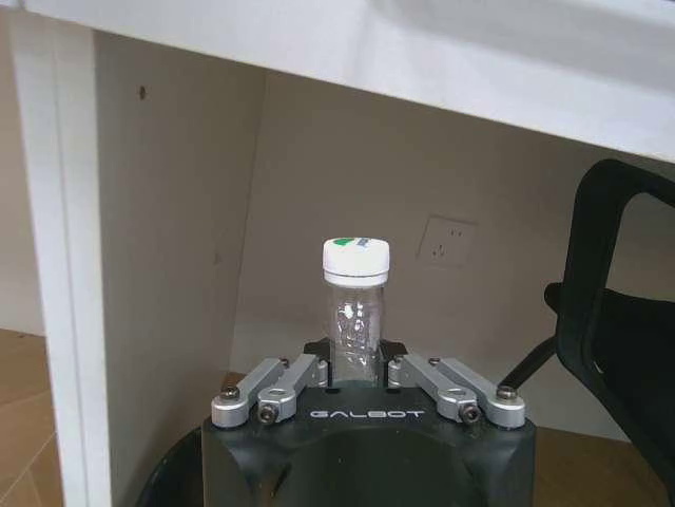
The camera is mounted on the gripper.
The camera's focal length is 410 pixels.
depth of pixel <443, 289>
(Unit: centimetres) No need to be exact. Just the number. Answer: 77
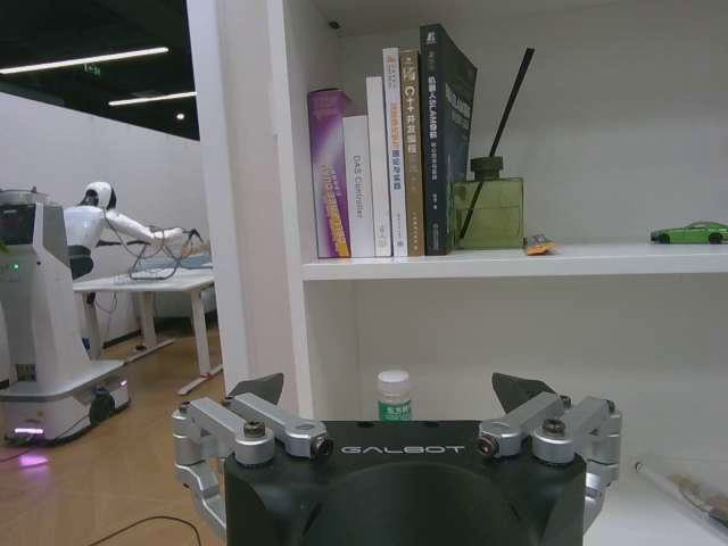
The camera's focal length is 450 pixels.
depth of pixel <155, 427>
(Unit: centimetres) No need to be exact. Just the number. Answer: 250
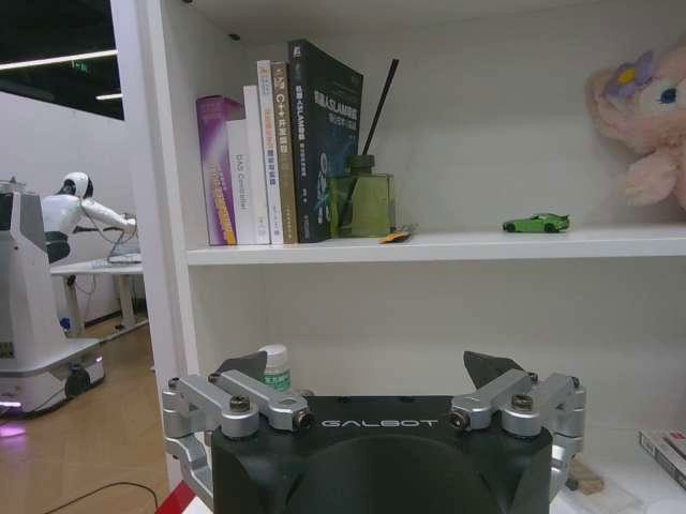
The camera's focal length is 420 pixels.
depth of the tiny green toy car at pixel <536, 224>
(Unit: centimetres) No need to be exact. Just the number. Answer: 55
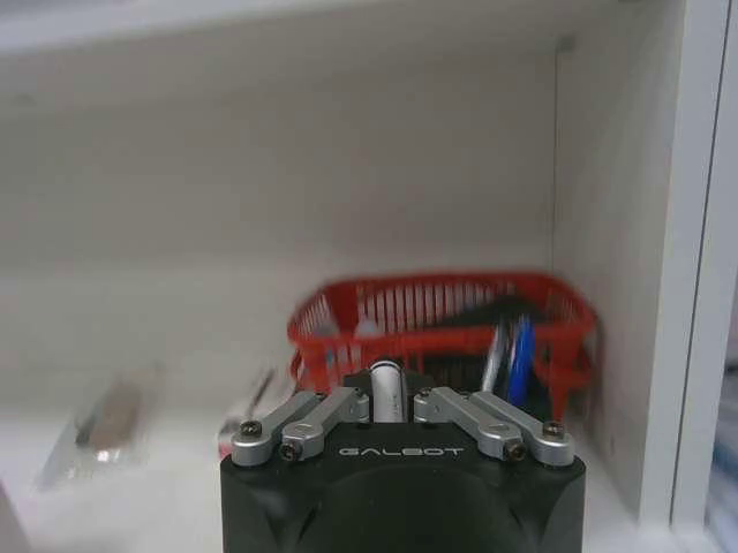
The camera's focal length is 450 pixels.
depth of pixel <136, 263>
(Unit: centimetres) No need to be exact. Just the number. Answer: 56
